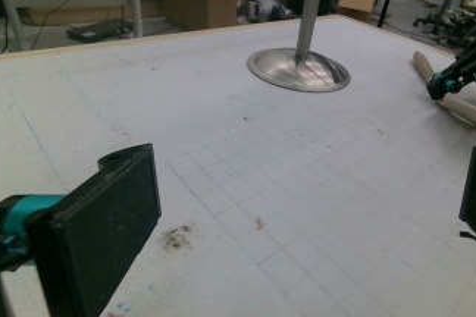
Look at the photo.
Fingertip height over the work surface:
107 mm
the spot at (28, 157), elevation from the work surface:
0 mm
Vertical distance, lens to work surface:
176 mm
